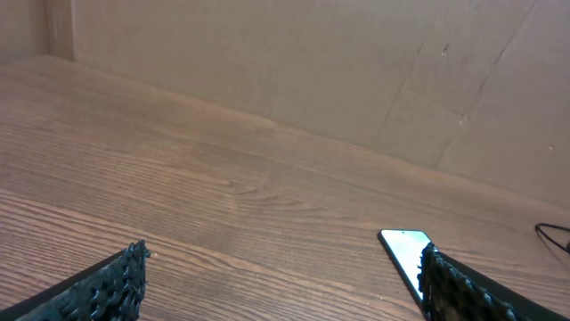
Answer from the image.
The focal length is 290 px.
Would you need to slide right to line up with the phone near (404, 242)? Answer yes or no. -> Yes.
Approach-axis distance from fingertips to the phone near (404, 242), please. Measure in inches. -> 8.8
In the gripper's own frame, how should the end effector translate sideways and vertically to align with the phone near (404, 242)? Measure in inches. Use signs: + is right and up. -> 6.2, -7.5
